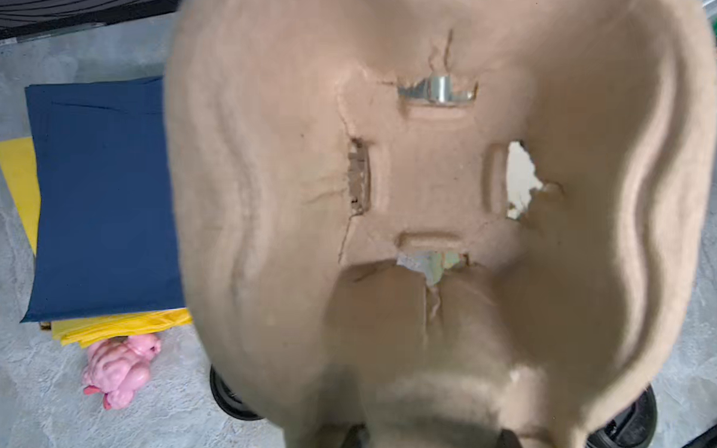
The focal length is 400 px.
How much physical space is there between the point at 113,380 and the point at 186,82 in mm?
423

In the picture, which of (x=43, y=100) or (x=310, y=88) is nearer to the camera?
(x=310, y=88)

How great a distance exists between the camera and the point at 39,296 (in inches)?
16.31

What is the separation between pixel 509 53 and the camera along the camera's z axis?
0.267ft

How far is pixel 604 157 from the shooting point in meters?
0.077

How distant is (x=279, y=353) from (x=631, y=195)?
0.079 m

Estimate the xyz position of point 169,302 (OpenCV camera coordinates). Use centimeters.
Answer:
(-17.1, 6.8, 41.2)

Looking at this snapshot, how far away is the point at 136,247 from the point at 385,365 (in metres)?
0.398

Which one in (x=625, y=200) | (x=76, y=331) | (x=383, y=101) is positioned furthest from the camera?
(x=76, y=331)

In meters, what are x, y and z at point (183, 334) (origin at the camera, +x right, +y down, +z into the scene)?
(-0.179, 0.109, 0.467)

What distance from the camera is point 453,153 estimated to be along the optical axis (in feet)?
0.328

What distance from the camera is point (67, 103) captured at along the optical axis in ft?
1.477

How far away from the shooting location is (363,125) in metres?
0.098

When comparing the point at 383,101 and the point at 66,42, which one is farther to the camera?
the point at 66,42

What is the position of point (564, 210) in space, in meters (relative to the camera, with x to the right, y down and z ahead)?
(0.049, -0.003, 0.088)

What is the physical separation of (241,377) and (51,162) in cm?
44.6

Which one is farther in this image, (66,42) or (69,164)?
(66,42)

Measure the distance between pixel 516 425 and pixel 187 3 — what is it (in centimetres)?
10.3

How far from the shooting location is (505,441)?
83mm

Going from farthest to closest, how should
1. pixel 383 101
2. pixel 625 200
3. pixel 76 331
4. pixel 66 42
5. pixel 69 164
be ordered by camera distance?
pixel 66 42 → pixel 69 164 → pixel 76 331 → pixel 383 101 → pixel 625 200

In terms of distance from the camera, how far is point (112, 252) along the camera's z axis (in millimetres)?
425

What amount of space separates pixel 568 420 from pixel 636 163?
0.055 metres

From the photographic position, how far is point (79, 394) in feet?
1.488
